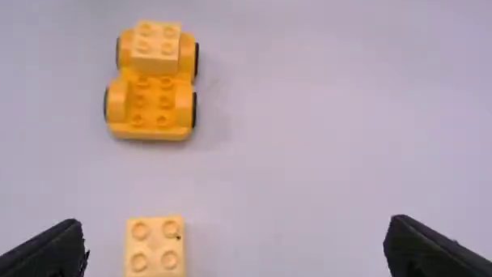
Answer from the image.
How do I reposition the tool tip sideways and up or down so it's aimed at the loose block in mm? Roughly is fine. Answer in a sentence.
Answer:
It needs 43mm to the left and 68mm down.
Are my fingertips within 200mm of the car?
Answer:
Yes
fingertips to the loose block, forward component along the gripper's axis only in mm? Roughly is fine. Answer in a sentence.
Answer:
I'd say 47mm.
